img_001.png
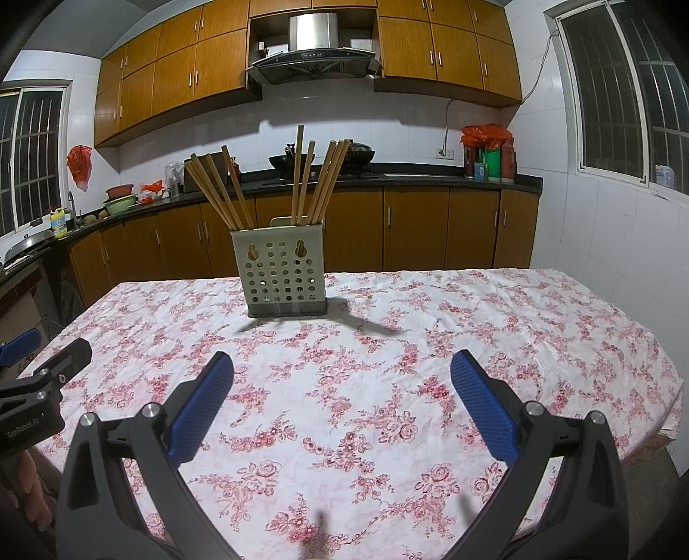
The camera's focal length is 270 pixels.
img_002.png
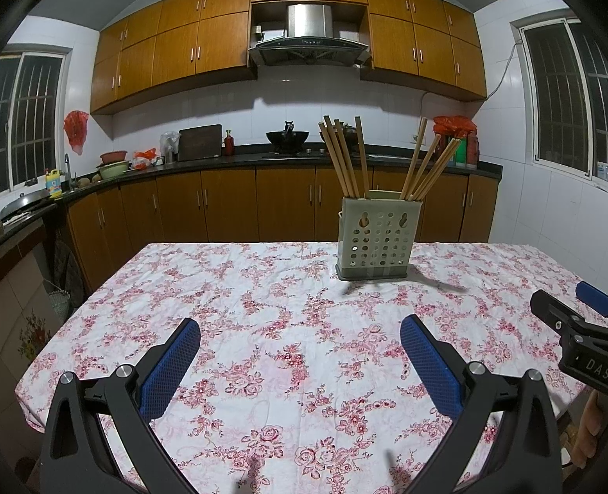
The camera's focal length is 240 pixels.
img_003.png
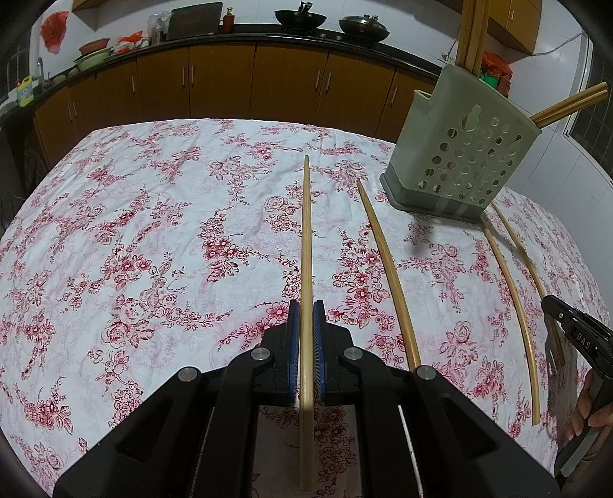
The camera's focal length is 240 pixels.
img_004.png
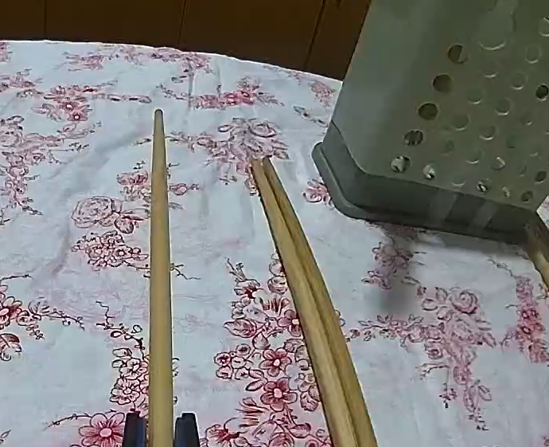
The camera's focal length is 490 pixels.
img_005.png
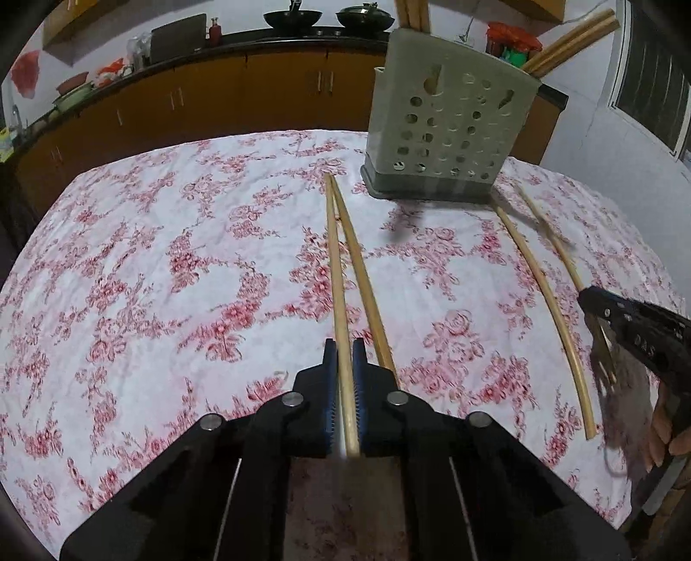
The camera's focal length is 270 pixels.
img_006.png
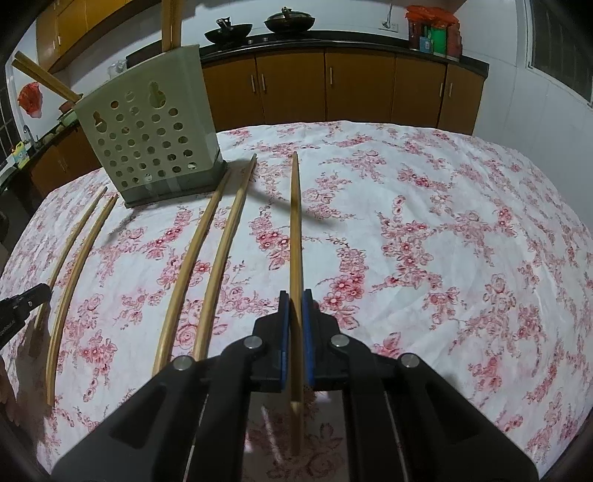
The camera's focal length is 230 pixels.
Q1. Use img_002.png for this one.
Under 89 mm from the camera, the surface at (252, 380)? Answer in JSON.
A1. {"answer": false}

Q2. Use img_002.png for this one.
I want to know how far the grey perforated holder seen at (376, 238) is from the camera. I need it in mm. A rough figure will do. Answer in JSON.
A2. {"answer_mm": 382}

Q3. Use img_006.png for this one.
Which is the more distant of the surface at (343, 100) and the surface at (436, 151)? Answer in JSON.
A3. {"answer": "surface at (343, 100)"}

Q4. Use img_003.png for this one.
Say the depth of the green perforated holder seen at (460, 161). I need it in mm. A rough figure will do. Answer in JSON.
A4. {"answer_mm": 166}

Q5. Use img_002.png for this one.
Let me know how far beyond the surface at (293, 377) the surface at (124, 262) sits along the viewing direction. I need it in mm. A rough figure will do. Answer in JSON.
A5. {"answer_mm": 1343}

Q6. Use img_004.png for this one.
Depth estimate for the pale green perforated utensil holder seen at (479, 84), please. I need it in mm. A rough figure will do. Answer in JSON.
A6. {"answer_mm": 192}

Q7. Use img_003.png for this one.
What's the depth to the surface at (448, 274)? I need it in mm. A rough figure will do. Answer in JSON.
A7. {"answer_mm": 168}

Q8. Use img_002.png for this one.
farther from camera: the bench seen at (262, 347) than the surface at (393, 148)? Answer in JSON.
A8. {"answer": false}

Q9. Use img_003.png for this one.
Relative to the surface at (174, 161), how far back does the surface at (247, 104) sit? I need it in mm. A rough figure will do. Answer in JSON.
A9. {"answer_mm": 918}

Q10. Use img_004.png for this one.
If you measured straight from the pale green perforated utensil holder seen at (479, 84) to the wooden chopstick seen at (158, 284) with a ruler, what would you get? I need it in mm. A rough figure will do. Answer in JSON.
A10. {"answer_mm": 154}

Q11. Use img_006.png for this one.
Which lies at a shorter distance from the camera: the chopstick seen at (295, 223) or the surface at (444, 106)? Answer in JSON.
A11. {"answer": "chopstick seen at (295, 223)"}

